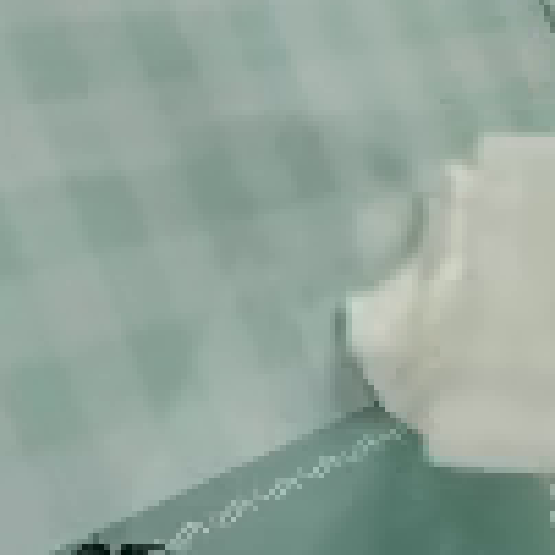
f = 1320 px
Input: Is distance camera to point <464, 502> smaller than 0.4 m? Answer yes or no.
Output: No.
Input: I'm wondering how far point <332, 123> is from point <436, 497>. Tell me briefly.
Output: 0.216 m or so.
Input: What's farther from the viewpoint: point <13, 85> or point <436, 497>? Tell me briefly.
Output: Looks like point <436, 497>.
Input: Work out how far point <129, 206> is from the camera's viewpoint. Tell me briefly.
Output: Roughly 0.630 m.
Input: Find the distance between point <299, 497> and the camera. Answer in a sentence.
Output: Its depth is about 0.643 m.
